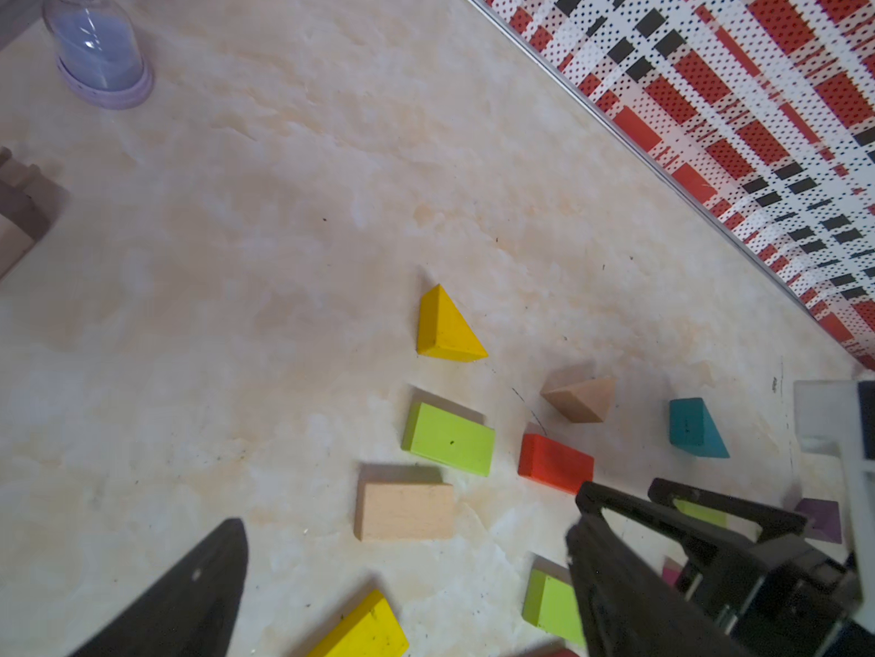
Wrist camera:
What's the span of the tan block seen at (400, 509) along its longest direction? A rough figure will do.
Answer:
6 centimetres
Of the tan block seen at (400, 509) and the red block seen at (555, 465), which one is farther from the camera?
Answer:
the red block
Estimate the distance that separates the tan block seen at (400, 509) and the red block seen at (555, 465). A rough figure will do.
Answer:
12 centimetres
